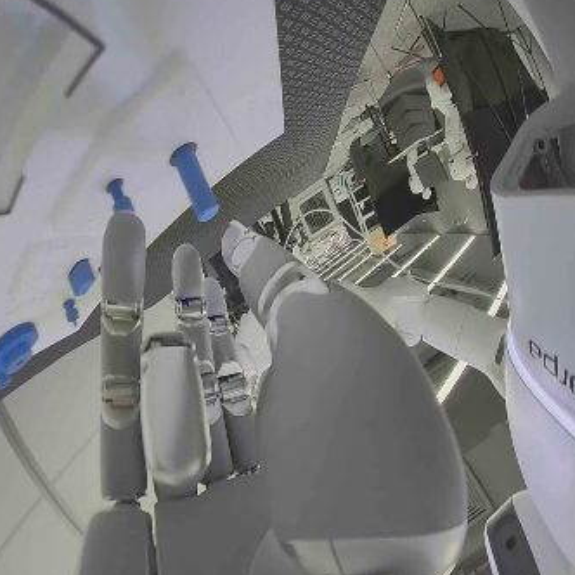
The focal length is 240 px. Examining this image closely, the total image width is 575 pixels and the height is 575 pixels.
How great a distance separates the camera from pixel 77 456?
65.3 centimetres

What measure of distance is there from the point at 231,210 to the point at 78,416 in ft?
3.396

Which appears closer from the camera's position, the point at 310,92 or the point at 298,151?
the point at 310,92

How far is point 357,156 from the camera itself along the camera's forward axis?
1.742m

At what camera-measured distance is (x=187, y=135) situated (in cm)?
13.6

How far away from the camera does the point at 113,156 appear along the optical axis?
0.101 meters

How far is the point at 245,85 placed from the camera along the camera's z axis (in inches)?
5.16

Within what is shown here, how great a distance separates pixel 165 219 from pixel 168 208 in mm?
20

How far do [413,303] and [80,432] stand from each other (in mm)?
1301

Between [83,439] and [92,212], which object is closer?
[92,212]

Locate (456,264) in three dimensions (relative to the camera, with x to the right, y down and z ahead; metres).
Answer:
(2.322, -0.333, 2.787)

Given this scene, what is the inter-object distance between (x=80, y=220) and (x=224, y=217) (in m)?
0.285

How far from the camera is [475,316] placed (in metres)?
0.359

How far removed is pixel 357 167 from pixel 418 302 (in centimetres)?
158.5

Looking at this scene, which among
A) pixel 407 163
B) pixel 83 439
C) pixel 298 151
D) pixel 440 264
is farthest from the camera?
pixel 440 264

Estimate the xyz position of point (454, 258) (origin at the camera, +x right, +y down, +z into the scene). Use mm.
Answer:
(2275, -384, 2769)

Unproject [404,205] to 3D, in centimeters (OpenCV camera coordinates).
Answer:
(136.8, -80.7, 255.6)

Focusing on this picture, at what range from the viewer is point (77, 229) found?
0.120 m

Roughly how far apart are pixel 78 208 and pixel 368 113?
2313 millimetres

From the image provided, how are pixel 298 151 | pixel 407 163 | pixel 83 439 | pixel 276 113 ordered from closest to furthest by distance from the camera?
1. pixel 276 113
2. pixel 298 151
3. pixel 83 439
4. pixel 407 163

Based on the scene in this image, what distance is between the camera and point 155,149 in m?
0.124

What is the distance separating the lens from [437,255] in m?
3.043

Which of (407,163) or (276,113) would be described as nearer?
(276,113)
